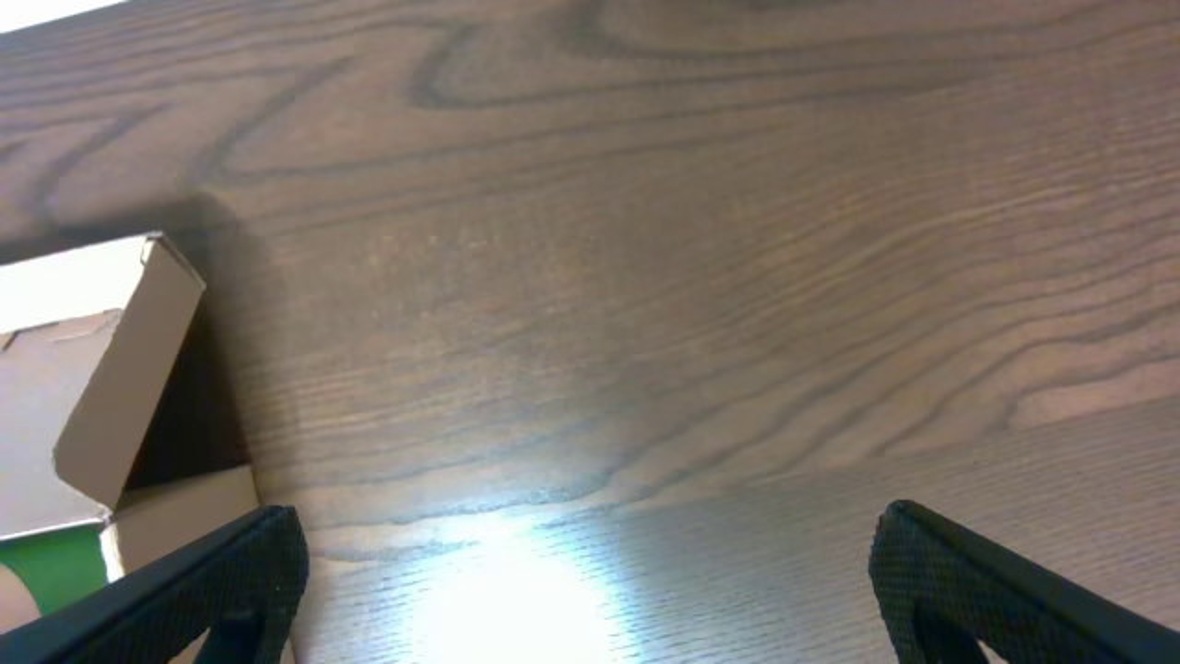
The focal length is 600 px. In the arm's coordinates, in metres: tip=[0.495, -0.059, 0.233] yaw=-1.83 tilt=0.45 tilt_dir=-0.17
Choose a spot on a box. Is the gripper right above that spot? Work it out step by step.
Box: at (96, 301)
Going straight down, the gripper lands at: (603, 399)
Gap right in the image ≈ -0.272 m
Gap up in the image ≈ 0.052 m
Image right, in the arm's axes = (cos(yaw), sin(yaw)) = (cos(-1.83), sin(-1.83)) = (-0.256, -0.967)
Image up, in the arm's axes = (-sin(yaw), cos(yaw)) = (0.967, -0.256)
Move = gap right × image right + gap up × image up = -0.272 × (-0.256, -0.967) + 0.052 × (0.967, -0.256) = (0.120, 0.250) m
Target = tip + move = (0.495, -0.059) + (0.120, 0.250) = (0.615, 0.191) m
Length of the move = √(0.120² + 0.250²) = 0.277 m
Lined up (within 0.02 m)? 0.277 ≥ 0.02, so no
